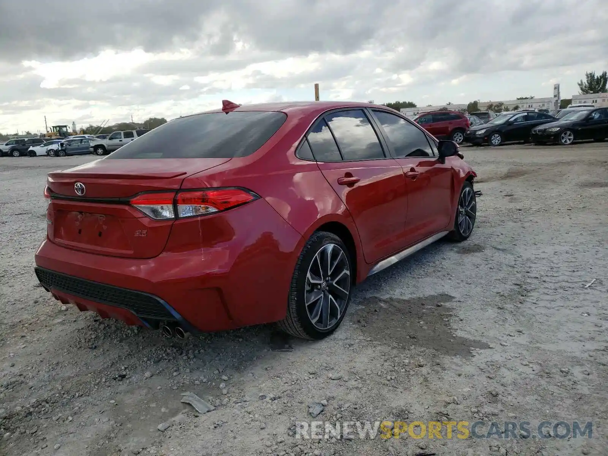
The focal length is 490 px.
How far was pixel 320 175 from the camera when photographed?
3371mm

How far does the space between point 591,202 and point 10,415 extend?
7815 millimetres

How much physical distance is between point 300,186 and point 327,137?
656 millimetres

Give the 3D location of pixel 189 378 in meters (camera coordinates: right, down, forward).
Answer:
(-0.70, 0.92, 3.00)

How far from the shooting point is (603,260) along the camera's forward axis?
4699 mm

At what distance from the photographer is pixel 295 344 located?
3.40m

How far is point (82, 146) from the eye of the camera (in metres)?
37.1

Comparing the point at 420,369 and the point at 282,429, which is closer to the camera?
the point at 282,429

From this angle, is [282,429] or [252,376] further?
[252,376]

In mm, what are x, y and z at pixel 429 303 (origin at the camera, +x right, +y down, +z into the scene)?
(1013, 613, 3969)

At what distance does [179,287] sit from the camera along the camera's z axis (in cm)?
266

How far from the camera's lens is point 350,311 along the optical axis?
12.8 feet

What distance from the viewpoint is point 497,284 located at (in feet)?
14.1

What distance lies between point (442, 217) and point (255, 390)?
2.98 meters

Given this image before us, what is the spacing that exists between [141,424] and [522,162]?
45.2 ft

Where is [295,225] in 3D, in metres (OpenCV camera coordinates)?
(-0.06, -0.02, 3.04)

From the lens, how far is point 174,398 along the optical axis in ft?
9.20

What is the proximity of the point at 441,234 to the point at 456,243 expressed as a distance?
675mm

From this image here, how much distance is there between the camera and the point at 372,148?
4062 millimetres

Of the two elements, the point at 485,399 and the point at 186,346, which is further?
the point at 186,346

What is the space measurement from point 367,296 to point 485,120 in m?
29.8
